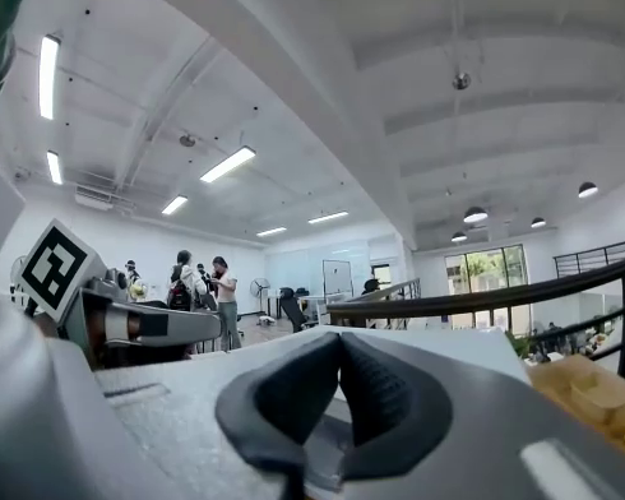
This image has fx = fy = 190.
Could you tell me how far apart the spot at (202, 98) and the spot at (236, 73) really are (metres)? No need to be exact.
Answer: Close to 0.70 metres.
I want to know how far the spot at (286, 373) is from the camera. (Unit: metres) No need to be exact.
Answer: Its depth is about 0.07 metres.
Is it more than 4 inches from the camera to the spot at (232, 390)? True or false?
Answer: false
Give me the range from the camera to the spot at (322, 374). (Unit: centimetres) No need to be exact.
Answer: 9 centimetres or so.
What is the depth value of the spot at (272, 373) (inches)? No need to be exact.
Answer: Estimated at 3 inches.
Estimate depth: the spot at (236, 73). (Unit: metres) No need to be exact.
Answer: Maybe 1.96 metres.
